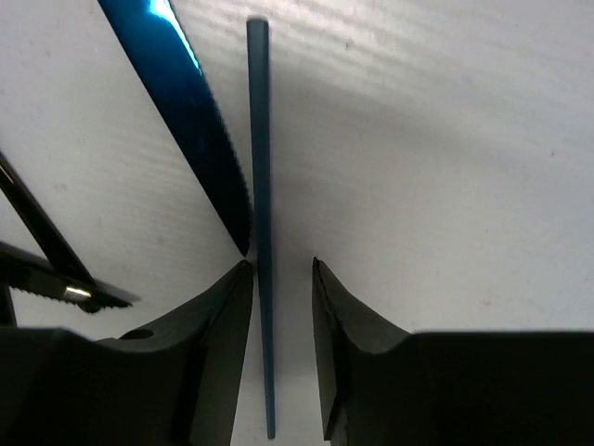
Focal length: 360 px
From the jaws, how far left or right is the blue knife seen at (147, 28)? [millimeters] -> 41 mm to the left.
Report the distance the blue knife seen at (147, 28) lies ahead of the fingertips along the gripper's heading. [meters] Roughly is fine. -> 0.04 m more.
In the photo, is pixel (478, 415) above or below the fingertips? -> Pixel (478, 415) appears below the fingertips in the photo.
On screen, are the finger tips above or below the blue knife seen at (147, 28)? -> In the camera image, the finger tips are below the blue knife seen at (147, 28).
